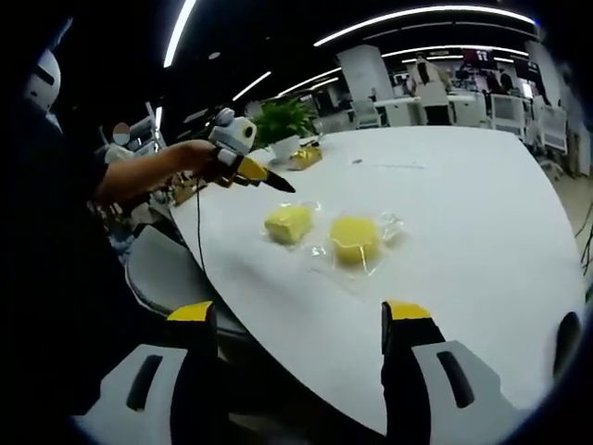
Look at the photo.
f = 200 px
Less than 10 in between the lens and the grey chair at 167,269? Nope
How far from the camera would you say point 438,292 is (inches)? Approximately 7.5 in
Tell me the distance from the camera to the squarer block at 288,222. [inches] Approximately 15.4 in
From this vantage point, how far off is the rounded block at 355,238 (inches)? Approximately 11.4 in
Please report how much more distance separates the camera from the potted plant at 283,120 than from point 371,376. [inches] Approximately 27.9 in
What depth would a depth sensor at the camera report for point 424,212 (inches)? Approximately 12.6 in
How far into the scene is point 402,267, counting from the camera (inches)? Approximately 9.9 in
